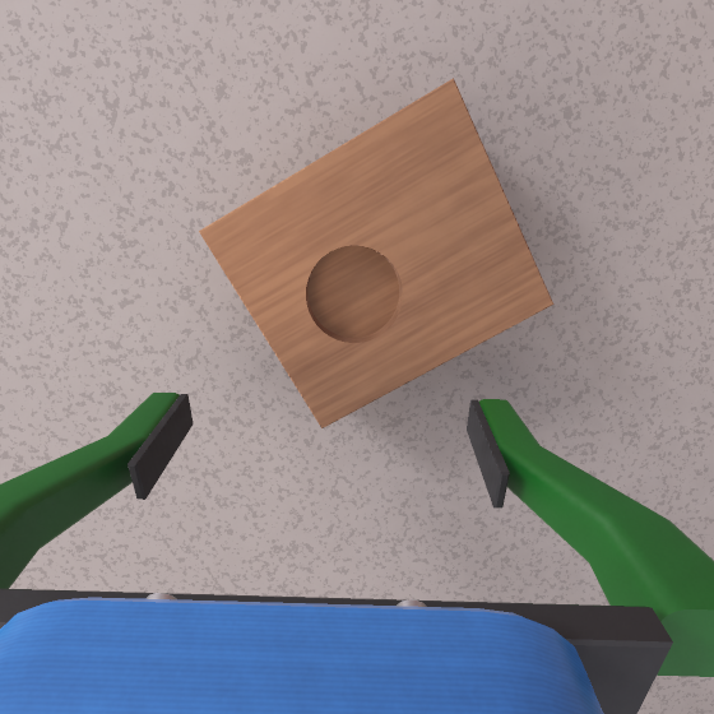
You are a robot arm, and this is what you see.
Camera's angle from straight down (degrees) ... 14 degrees
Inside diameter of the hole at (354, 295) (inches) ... 1.3 in
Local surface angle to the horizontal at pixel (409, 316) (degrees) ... 0 degrees
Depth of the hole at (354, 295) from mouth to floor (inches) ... 0.4 in
